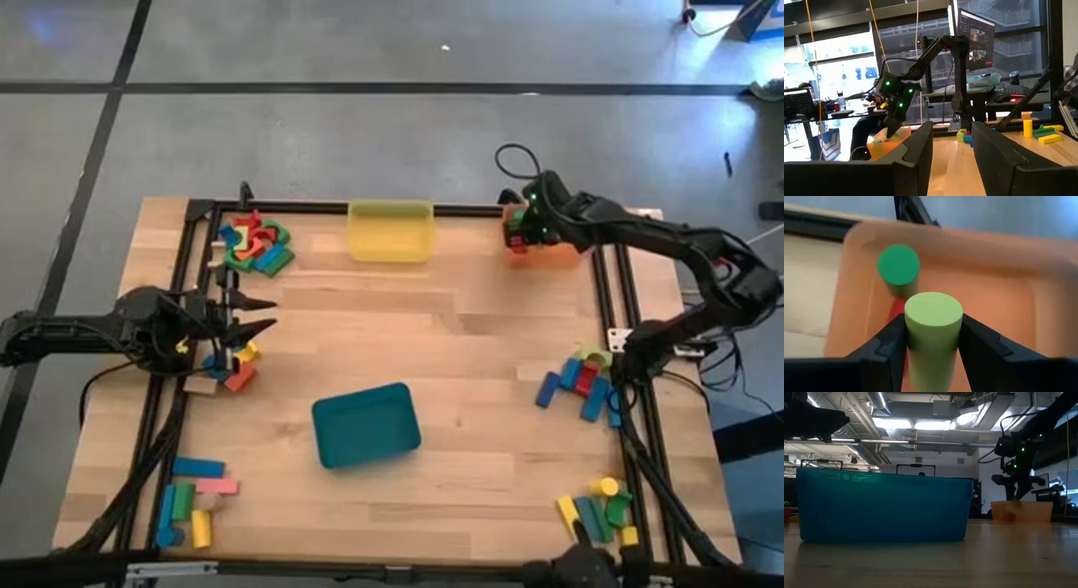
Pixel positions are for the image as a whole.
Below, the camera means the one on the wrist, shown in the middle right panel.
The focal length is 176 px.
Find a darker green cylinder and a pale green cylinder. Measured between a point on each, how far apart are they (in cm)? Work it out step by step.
Darker green cylinder: pixel (897, 267), depth ≈ 11.0 cm
Pale green cylinder: pixel (932, 324), depth ≈ 8.0 cm
Gap in the image plane ≈ 3.5 cm
Depth gap = 11.0 - 8.0 = 3.0 cm
Total distance = √(gap in the image plane² + depth gap²) = √(3.5² + 3.0²) = 4.6 cm
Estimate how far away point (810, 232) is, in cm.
17.5
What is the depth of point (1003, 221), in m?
0.184
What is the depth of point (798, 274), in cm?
17.7
